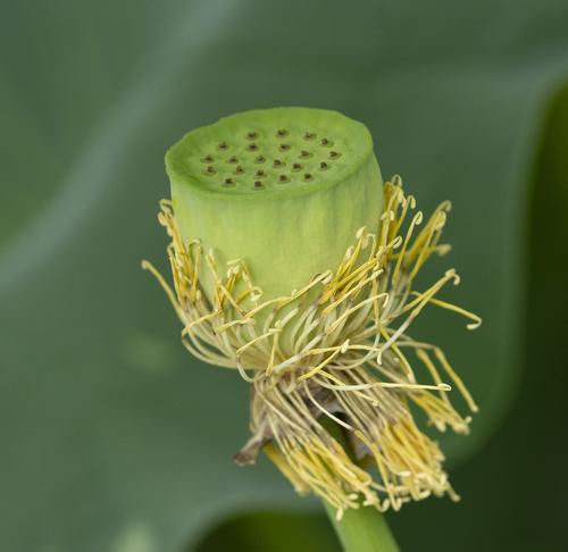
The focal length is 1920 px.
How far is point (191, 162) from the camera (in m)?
0.37
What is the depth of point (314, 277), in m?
0.36
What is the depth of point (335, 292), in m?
0.37
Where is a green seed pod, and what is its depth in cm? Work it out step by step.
Pixel: (314, 299)
Endpoints: (235, 115), (399, 507)
Apparent size = √((399 - 235)² + (507 - 115)²) = 425 px
Physical size ≈ 8.3 cm
Distance from the camera = focal length · physical size / apparent size = 1920 · 8.3 / 425 = 37.5 cm
